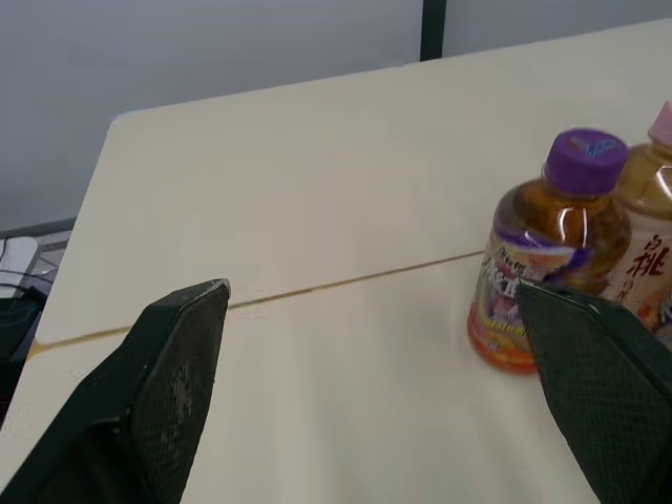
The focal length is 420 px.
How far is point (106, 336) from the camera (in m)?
0.32
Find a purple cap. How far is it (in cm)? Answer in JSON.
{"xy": [586, 158], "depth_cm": 16.8}
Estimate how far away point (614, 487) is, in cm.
6.7
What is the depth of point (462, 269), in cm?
33.4
